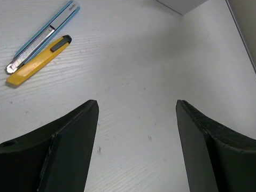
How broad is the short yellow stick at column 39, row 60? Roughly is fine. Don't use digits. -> Sixteen millimetres
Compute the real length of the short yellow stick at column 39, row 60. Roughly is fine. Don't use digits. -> One hundred one millimetres
